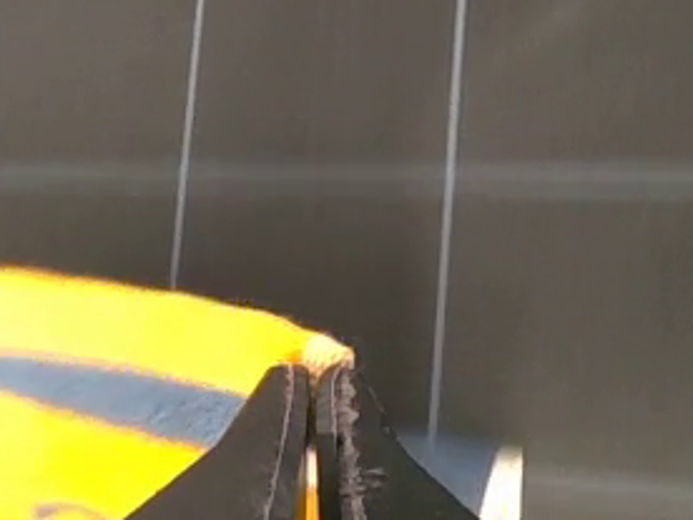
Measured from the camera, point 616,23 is 14.0 in away.
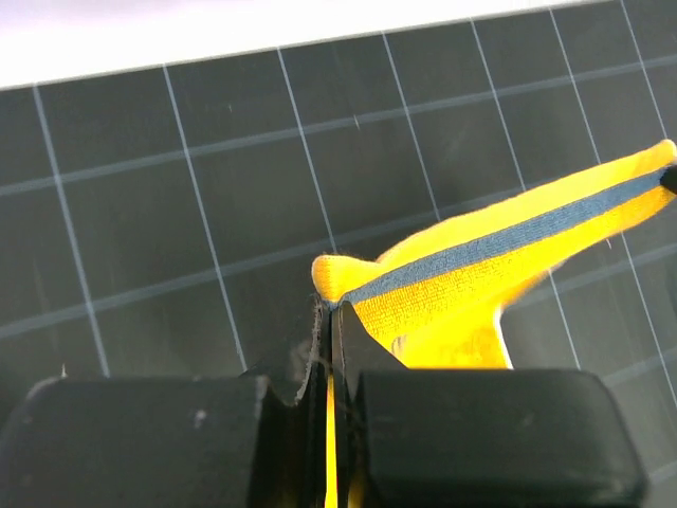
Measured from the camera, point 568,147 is 17.8 in away.
